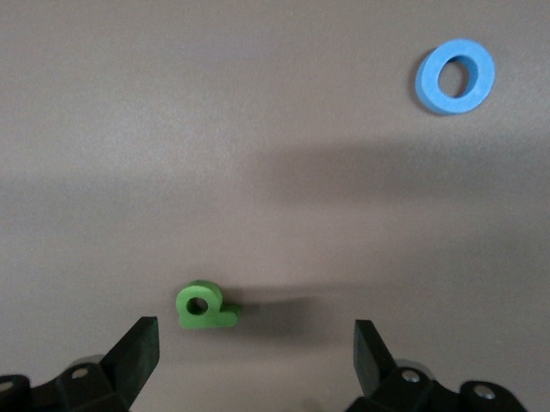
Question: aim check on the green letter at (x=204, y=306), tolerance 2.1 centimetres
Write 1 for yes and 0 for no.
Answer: 0

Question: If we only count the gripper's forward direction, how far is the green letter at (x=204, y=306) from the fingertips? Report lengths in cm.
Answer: Roughly 2.1 centimetres.

